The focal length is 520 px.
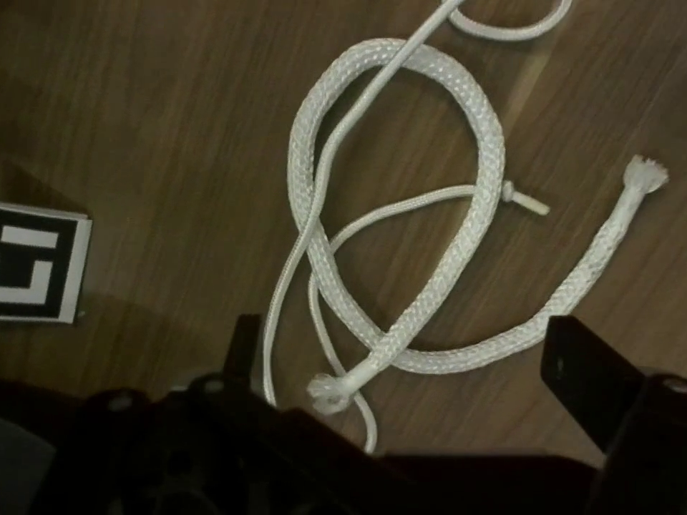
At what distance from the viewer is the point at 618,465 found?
0.09 meters

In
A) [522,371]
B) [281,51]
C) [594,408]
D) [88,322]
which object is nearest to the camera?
[594,408]

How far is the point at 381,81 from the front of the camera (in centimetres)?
27.1

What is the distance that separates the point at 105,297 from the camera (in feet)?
0.98

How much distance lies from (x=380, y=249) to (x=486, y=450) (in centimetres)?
16.0

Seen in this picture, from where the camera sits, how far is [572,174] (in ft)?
1.03

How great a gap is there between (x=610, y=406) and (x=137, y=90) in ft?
0.83

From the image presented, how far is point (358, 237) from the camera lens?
0.31 m

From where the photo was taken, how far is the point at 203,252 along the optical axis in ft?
0.98

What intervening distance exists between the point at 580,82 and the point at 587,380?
0.21m

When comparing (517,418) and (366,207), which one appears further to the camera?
(517,418)

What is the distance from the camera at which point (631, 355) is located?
1.160 feet

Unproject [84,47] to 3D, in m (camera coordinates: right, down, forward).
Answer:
(-0.132, -0.107, 0.260)

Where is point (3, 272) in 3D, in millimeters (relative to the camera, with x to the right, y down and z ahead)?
(-182, 8, 270)

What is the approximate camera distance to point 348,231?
0.30 metres

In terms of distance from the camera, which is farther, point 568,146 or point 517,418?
point 517,418

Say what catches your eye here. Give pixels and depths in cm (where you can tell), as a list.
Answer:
- ropes (479,208)
- marker (6,258): 26.8 cm

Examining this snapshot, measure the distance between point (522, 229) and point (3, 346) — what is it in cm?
31.7
